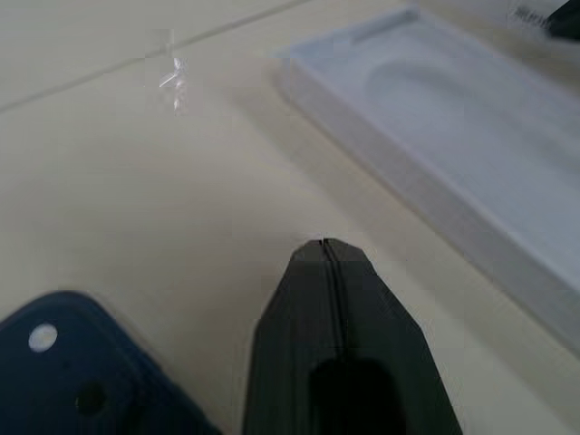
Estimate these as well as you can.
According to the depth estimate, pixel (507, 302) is 12 cm from the camera.
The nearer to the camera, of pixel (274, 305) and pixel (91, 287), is pixel (274, 305).
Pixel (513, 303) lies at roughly 12 cm from the camera.
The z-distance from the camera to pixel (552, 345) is 12 cm.
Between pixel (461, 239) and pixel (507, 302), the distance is 3 cm.
